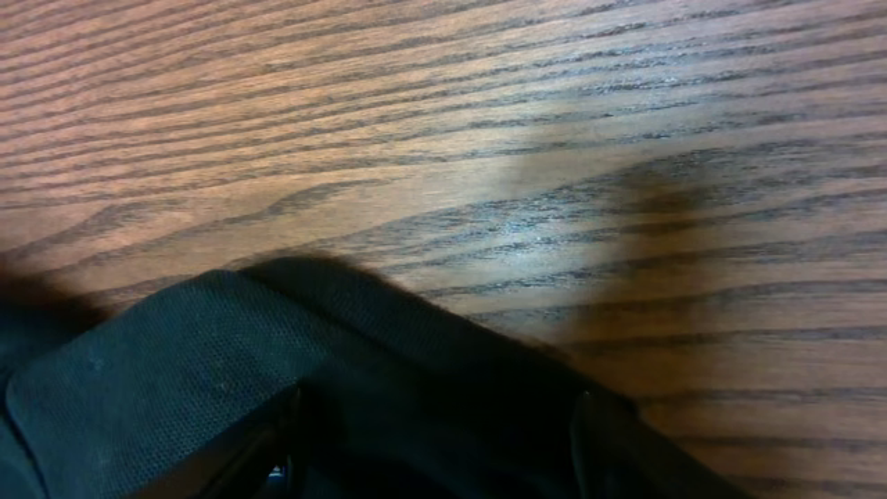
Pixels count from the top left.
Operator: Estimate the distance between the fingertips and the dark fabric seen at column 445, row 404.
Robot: 0.004 m
